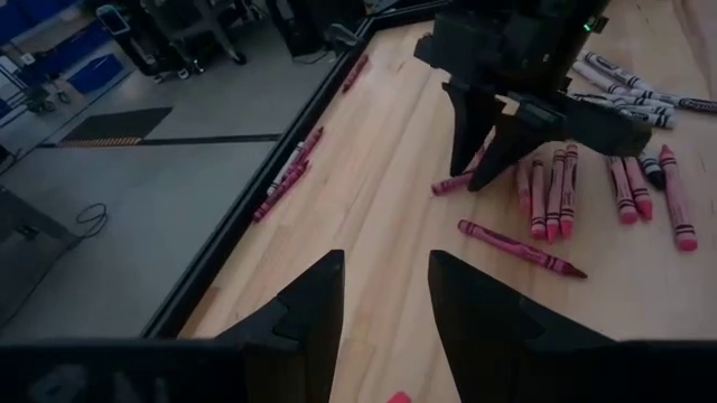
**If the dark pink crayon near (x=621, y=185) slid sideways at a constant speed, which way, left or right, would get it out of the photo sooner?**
right

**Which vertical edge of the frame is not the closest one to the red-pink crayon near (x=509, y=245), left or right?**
left

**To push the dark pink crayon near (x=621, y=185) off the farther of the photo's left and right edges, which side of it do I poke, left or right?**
right

